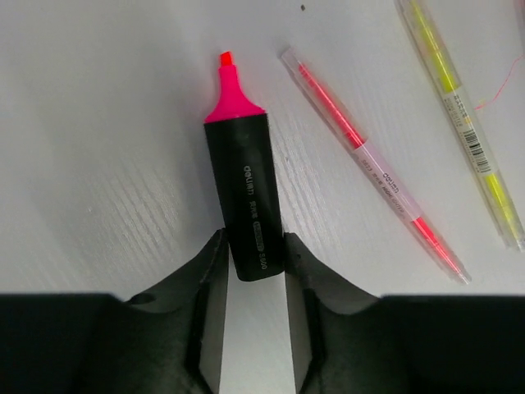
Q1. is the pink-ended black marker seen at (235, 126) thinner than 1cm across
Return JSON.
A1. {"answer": false}

